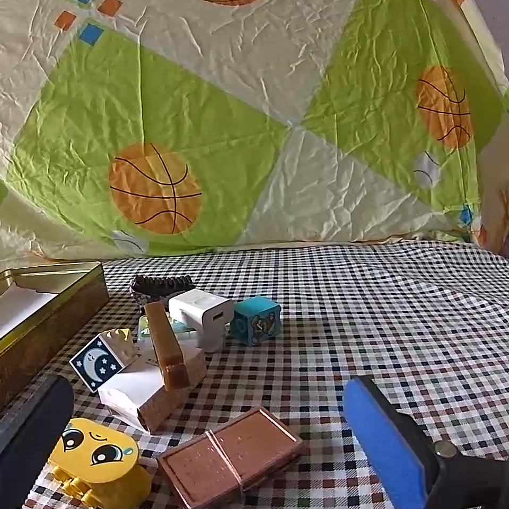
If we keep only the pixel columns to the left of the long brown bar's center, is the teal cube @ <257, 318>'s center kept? No
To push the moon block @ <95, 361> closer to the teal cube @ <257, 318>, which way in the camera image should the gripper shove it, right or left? Right
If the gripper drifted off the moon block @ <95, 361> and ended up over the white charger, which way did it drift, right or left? Right
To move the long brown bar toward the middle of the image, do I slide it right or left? Right
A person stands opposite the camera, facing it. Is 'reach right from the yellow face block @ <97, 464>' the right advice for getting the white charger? No
